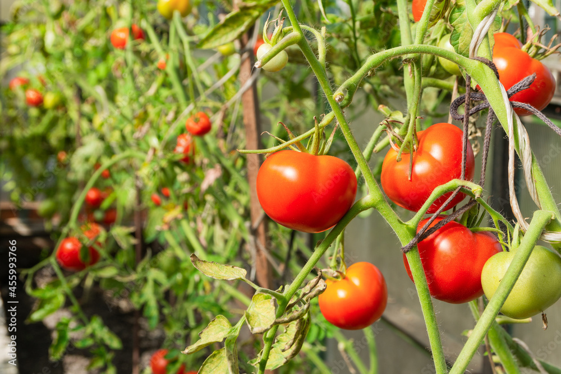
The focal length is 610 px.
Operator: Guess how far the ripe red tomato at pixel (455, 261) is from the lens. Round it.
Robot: 44 cm
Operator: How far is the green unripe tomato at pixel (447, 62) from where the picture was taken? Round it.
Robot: 52 cm
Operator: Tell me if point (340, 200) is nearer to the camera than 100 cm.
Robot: yes
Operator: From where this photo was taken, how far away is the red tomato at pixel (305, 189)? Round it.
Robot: 43 cm
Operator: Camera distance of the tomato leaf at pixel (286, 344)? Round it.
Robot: 45 cm
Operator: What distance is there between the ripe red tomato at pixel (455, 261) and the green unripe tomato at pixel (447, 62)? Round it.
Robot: 18 cm
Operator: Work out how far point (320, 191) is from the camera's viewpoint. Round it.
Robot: 43 cm
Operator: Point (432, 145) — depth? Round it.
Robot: 45 cm
